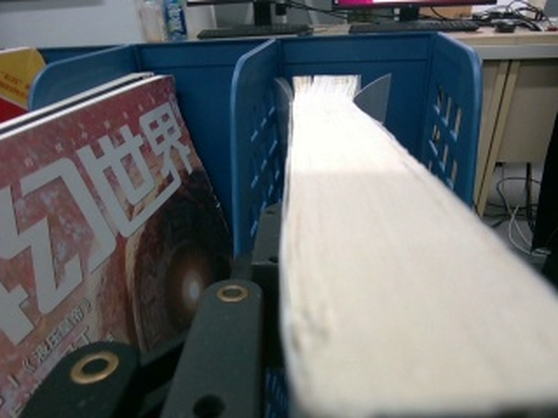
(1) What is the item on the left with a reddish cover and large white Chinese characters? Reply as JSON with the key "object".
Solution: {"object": "magazine"}
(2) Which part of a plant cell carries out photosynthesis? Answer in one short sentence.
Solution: The chloroplast carries out photosynthesis.
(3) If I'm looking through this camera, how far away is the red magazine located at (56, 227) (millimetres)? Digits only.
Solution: 130
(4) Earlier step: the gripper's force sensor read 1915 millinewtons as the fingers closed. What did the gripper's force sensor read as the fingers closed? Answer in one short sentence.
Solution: The force sensor read 1915 millinewtons.
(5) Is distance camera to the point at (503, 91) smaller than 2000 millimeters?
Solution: Yes.
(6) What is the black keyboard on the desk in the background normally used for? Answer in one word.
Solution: Typing
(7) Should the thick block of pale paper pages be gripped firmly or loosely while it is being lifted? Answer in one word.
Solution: Firmly
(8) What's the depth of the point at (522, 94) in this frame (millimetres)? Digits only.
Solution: 1180
